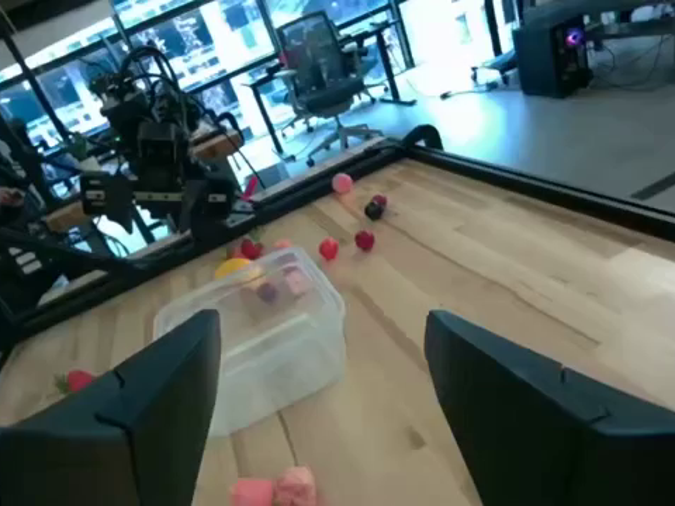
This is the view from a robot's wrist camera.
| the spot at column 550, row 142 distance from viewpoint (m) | 2.58 |
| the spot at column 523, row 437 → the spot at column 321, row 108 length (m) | 3.69 |
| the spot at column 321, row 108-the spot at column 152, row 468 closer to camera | spot at column 152, row 468 |
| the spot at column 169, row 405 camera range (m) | 0.07 |
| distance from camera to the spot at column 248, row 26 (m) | 3.56 |
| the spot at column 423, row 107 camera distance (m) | 4.02 |
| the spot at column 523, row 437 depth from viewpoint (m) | 0.07 |
